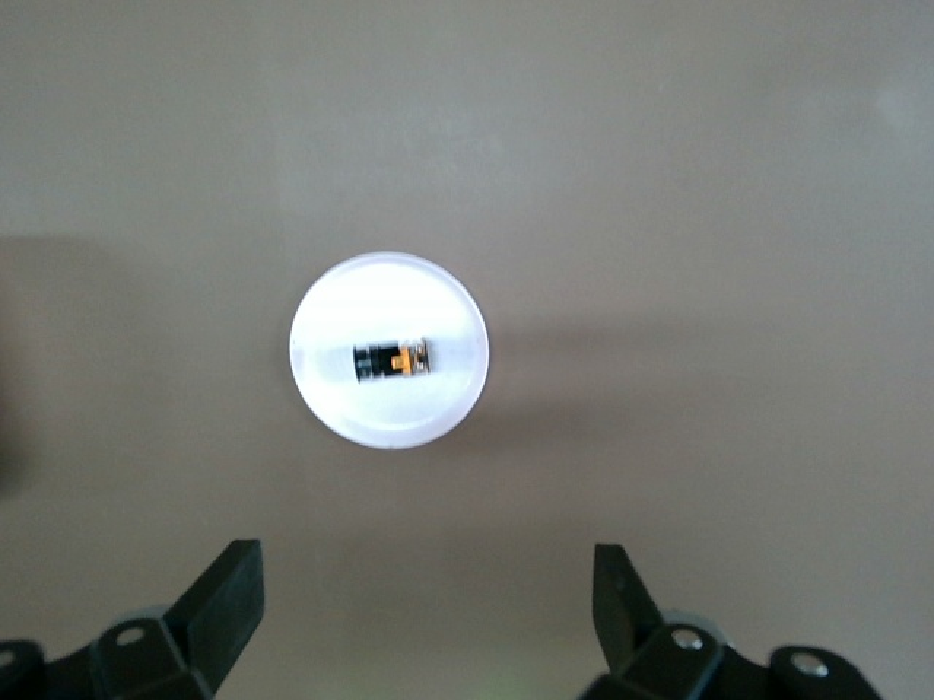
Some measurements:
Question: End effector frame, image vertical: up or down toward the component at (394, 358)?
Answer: Up.

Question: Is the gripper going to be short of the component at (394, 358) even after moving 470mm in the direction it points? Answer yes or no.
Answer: No.

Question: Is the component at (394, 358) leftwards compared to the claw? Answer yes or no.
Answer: Yes.

